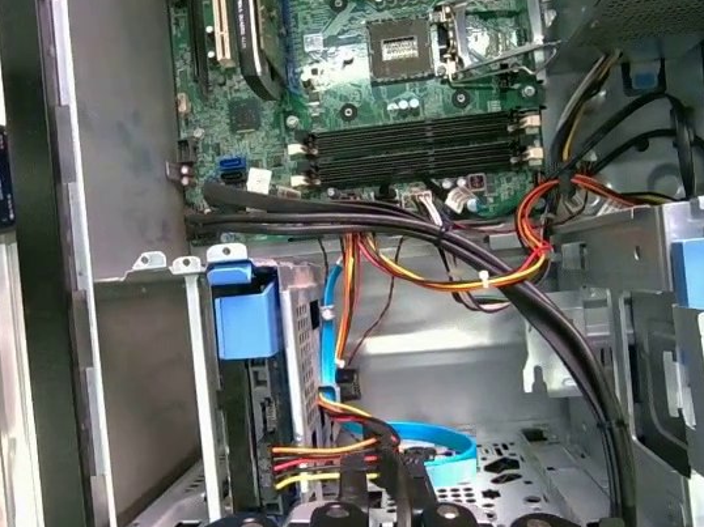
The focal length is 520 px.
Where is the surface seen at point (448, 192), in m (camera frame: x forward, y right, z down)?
(0.330, 0.061, -0.045)

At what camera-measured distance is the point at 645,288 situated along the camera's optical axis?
0.21 metres

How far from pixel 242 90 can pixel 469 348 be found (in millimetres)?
237

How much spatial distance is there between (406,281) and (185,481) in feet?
0.62

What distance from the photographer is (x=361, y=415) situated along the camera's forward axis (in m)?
0.25

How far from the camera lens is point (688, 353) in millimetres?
173

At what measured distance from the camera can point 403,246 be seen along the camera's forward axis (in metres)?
0.36

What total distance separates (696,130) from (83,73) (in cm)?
36.7

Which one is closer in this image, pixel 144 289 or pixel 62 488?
pixel 62 488

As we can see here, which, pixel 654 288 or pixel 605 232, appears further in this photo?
pixel 605 232

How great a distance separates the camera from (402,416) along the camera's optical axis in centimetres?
36.2

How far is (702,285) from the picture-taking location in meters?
0.18

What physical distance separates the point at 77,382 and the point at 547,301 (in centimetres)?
21.2

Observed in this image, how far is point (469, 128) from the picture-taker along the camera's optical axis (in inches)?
13.30

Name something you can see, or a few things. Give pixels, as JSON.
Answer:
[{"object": "blue ribbon cable", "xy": [456, 472]}]

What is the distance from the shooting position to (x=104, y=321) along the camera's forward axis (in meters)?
0.26

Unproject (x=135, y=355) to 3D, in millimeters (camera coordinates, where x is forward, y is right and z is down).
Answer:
(283, -119, 50)
